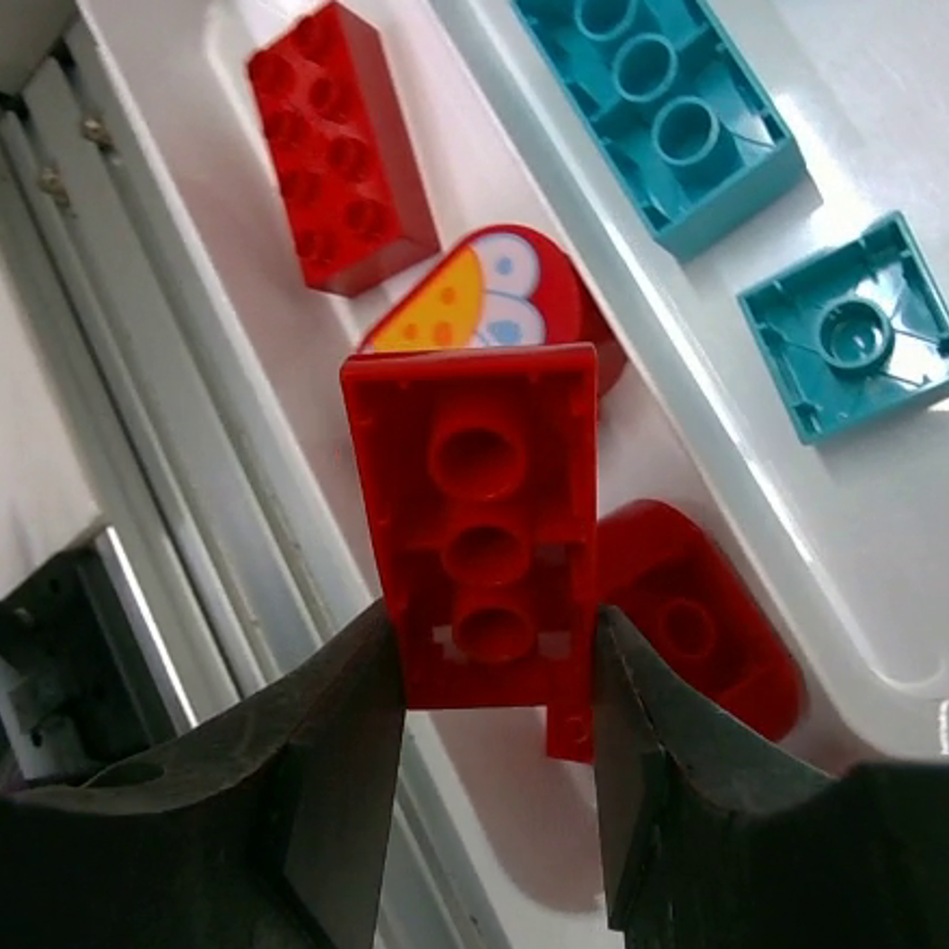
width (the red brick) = 3 cm
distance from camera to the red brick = 13 cm
